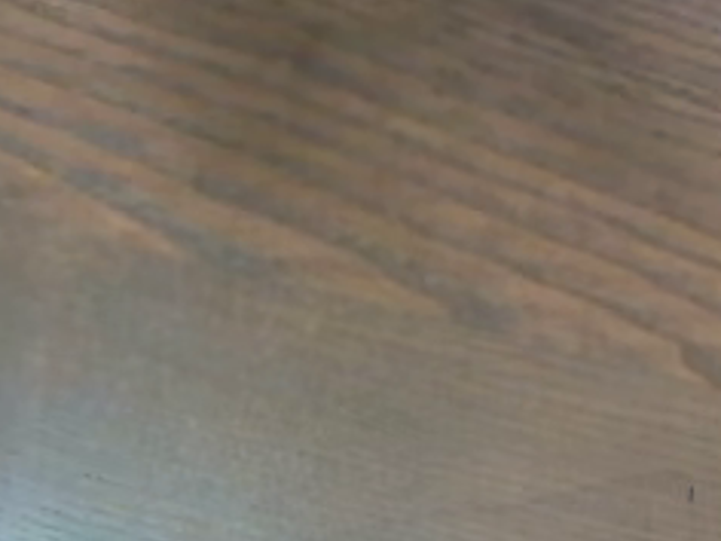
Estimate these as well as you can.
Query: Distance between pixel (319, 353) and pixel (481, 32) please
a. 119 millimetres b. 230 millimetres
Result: a. 119 millimetres
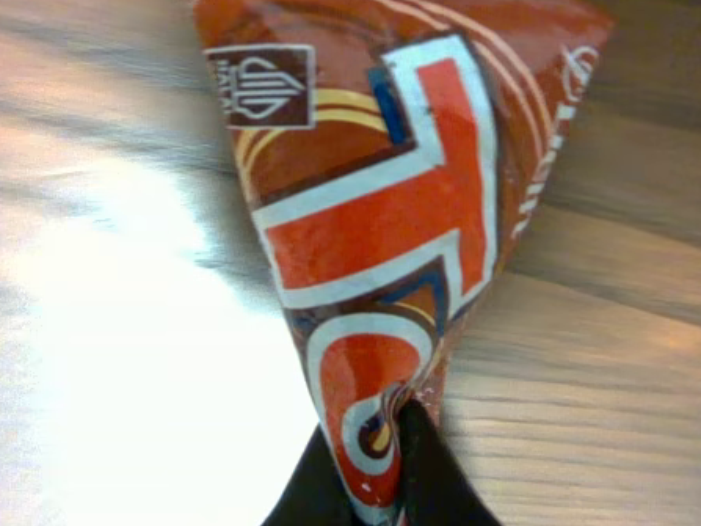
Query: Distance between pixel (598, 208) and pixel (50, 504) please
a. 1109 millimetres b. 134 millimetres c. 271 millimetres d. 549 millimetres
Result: b. 134 millimetres
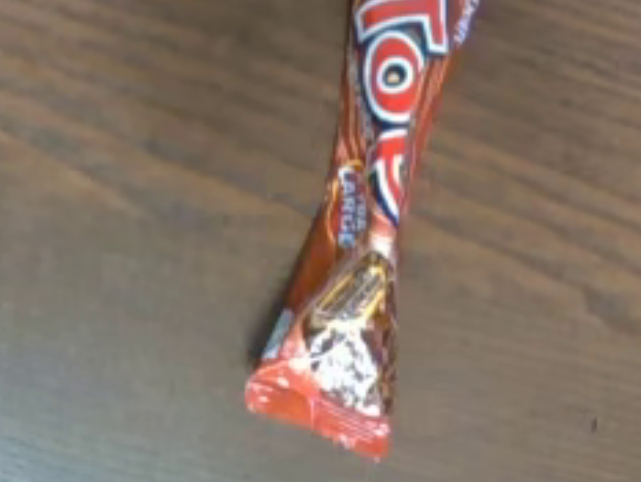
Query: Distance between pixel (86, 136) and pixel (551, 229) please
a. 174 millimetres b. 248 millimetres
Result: a. 174 millimetres
